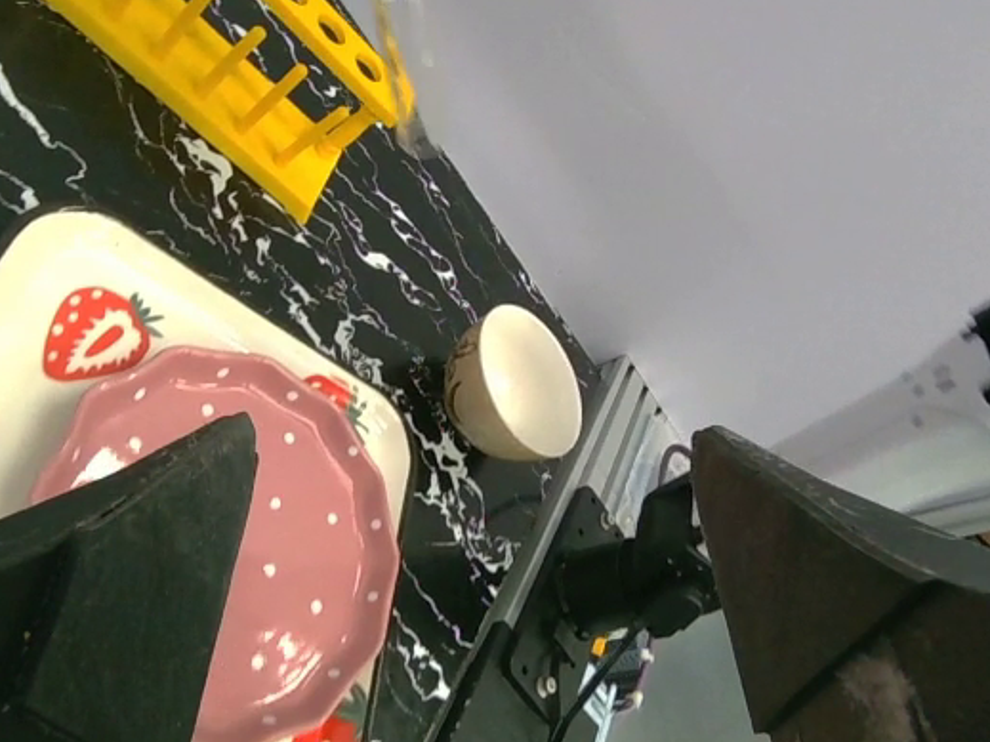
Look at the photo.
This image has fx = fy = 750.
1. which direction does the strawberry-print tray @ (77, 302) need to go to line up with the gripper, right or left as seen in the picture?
Right
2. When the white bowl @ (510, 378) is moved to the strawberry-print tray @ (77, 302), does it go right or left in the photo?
Left
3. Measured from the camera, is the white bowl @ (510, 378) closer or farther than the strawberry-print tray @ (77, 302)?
Farther
